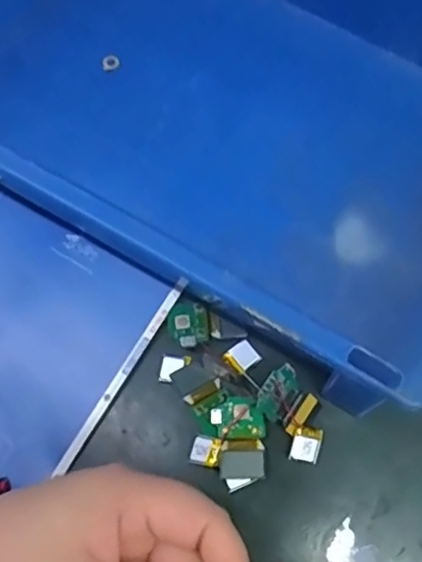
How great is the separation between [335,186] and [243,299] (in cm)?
11.0

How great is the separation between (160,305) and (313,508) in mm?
126

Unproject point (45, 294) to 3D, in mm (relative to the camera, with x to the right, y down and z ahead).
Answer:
(-87, 8, 327)

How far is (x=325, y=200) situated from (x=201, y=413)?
128 millimetres

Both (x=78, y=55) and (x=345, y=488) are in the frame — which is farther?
(x=78, y=55)

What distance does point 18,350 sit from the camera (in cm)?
31.9

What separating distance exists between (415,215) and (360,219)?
2.9 centimetres

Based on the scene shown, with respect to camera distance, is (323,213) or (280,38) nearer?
(323,213)

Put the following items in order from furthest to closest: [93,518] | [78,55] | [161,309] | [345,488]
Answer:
[78,55], [161,309], [345,488], [93,518]

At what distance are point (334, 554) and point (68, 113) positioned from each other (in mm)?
262

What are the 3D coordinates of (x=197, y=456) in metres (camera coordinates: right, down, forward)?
(-0.006, 0.086, 0.291)

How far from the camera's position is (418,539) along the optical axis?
0.275m

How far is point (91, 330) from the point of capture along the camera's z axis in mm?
318

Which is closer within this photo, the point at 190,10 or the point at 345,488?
the point at 345,488

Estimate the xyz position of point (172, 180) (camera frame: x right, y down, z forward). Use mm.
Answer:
(-20, -51, 324)

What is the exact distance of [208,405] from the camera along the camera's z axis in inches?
11.67

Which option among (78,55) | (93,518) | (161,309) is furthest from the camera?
(78,55)

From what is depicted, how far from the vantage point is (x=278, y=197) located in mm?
323

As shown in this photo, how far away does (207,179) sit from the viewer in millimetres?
325

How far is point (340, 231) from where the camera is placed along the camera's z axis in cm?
31.3

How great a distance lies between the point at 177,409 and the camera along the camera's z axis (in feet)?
0.990

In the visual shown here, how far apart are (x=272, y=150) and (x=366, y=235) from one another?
0.069 meters

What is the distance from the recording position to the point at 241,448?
28.6 centimetres
